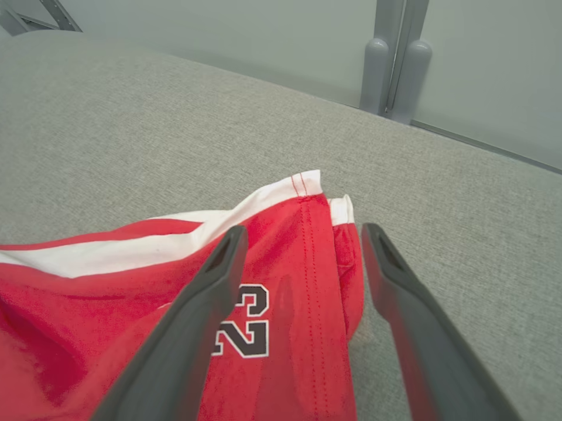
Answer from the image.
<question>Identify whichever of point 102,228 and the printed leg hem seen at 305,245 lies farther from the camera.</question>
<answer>Point 102,228</answer>
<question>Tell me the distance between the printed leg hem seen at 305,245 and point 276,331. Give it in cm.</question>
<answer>5cm</answer>
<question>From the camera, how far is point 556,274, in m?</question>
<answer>0.16m</answer>
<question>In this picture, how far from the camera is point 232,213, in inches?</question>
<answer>7in</answer>
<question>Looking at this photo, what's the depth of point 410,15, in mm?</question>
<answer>407mm</answer>
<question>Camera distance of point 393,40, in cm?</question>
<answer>45cm</answer>
